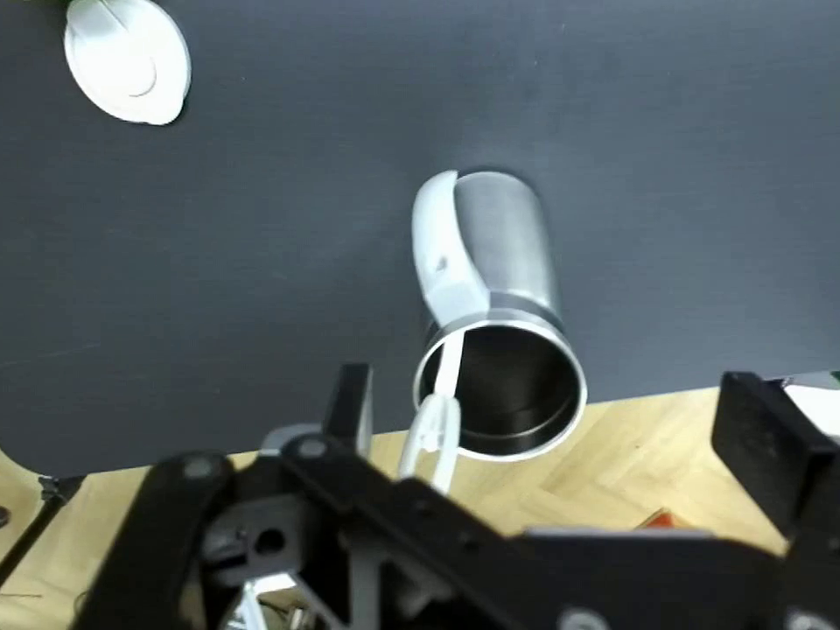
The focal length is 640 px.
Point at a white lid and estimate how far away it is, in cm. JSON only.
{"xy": [129, 61], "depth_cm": 45.6}
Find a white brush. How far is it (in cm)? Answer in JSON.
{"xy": [431, 429], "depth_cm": 28.9}
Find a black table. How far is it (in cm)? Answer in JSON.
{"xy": [256, 220], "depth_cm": 52.4}
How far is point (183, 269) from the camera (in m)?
0.549
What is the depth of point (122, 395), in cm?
61.8
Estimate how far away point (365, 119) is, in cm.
48.1
